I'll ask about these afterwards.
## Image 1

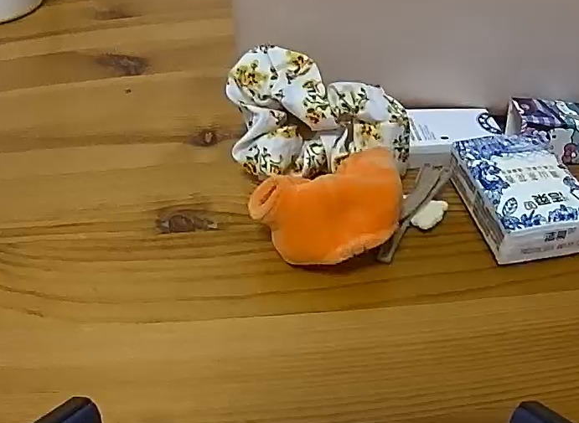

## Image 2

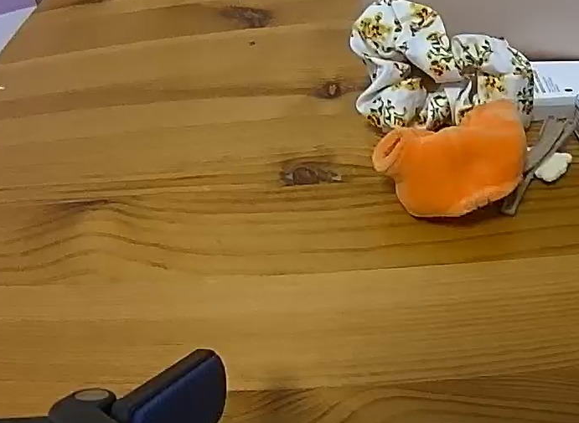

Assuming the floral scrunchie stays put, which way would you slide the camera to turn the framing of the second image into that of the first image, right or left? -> Right
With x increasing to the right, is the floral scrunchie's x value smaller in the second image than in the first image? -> No
